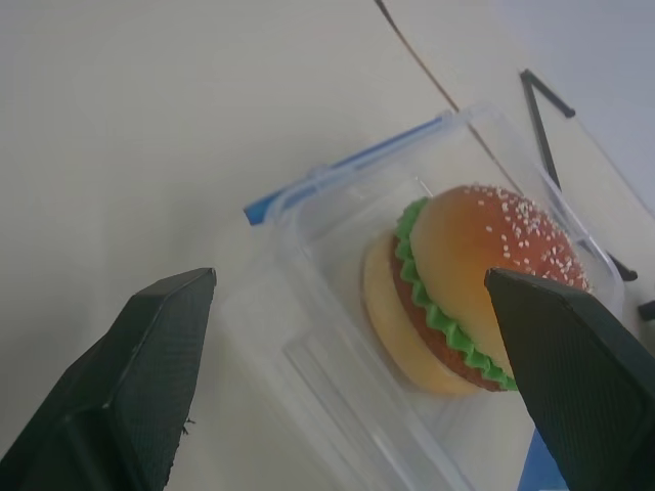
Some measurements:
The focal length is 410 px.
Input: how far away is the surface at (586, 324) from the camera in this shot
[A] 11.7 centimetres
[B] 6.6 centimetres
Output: [B]
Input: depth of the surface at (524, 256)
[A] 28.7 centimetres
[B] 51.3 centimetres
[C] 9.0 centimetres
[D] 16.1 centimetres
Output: [D]
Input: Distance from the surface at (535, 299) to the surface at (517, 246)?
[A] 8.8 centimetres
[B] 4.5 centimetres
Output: [A]
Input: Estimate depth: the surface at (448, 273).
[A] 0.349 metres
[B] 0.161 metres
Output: [B]
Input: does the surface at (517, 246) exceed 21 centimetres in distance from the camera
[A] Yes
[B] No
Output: [B]
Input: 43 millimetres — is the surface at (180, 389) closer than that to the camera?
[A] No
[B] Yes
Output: [A]
